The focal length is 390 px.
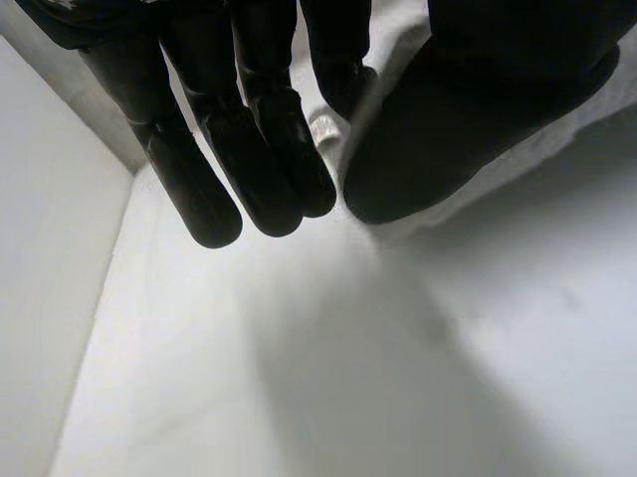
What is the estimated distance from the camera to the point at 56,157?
493 mm

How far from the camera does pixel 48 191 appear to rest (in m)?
0.44

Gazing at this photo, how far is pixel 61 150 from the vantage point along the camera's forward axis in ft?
1.68

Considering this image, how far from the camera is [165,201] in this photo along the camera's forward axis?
0.50m

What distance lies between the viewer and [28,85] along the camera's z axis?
0.52m

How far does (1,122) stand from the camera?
435 millimetres

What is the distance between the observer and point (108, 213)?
1.742 feet

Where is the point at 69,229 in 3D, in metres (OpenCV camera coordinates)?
(-0.285, -0.015, 0.442)

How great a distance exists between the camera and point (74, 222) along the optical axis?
0.46 meters

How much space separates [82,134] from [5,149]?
0.18 metres

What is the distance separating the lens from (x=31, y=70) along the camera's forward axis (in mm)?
552

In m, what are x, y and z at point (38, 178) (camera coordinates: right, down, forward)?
(-0.321, -0.073, 0.441)

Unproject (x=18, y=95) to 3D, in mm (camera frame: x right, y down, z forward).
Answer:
(-380, -185, 490)

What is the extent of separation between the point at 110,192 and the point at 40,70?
20.3 cm
